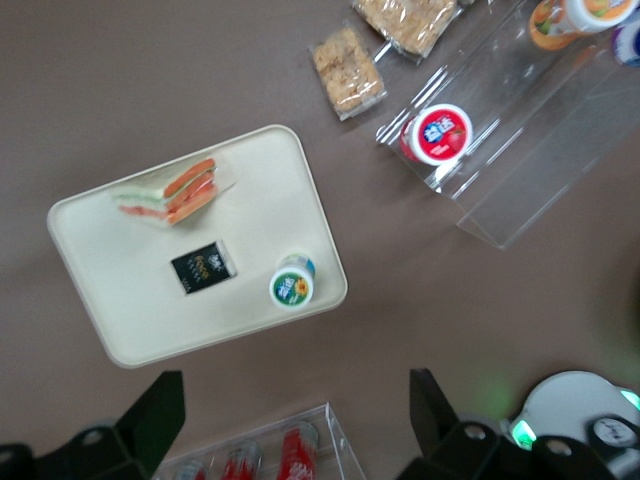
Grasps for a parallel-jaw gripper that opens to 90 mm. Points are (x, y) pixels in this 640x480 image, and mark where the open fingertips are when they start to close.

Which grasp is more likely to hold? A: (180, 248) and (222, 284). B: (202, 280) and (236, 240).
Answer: A

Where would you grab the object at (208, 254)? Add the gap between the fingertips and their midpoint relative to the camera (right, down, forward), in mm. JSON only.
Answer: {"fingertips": [[193, 241], [216, 287]], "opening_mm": 74, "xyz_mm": [-170, 35, 549]}

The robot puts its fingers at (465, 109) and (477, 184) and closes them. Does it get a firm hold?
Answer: No

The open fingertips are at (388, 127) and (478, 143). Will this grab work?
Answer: Yes

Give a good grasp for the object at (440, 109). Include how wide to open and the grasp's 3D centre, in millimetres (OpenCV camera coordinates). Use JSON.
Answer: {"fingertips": [[426, 98], [440, 174]], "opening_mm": 74, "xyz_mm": [107, -102, 377]}

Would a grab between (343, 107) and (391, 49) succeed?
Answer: No

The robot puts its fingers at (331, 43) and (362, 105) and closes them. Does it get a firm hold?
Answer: No

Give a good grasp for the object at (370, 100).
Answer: [[316, 88], [378, 59]]

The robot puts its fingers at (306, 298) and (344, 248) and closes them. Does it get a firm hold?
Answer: No

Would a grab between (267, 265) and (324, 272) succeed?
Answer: Yes

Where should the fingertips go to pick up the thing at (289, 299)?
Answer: [[267, 272], [320, 290]]

